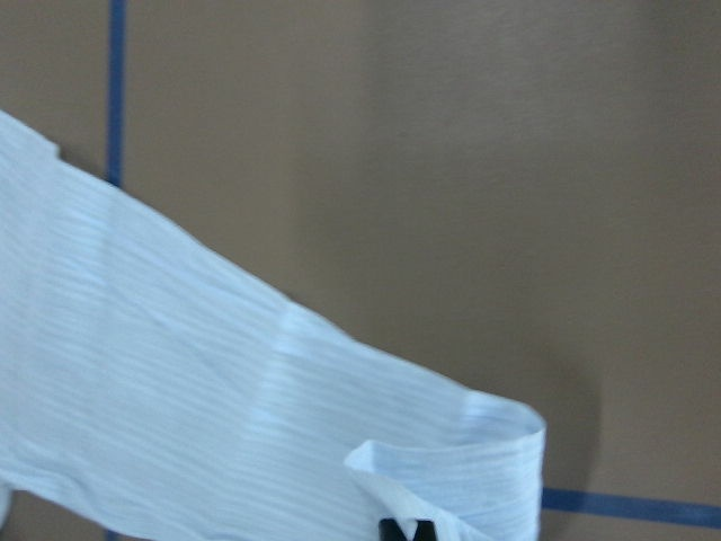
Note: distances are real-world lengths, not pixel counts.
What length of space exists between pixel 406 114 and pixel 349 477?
181 mm

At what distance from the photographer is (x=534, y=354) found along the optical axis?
0.242 m

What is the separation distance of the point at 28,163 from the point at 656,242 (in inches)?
13.60

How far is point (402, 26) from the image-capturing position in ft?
0.834

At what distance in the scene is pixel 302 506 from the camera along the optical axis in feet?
0.865

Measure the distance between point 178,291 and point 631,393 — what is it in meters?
0.233

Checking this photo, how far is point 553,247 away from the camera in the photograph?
0.239 meters

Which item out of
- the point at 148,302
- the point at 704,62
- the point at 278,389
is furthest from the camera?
the point at 148,302

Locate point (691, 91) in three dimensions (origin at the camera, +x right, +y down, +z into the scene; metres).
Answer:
(0.141, -0.076, 0.222)

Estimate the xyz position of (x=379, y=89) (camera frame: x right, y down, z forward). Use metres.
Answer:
(0.009, -0.089, 0.258)

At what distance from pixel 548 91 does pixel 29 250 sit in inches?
11.98

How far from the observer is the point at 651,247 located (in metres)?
0.228

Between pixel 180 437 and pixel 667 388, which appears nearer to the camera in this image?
pixel 667 388

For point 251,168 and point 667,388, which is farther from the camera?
point 251,168

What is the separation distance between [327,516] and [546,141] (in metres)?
0.210

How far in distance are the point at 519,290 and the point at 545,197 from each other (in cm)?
4.4

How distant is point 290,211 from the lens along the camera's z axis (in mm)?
272

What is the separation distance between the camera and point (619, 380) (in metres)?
0.233

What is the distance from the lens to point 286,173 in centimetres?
27.2

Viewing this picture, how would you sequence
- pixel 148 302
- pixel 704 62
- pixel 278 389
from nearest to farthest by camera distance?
pixel 704 62
pixel 278 389
pixel 148 302

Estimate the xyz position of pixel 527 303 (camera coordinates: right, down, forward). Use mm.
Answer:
(77, 16, 242)

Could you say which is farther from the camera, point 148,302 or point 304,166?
point 148,302

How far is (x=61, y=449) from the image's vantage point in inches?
12.15
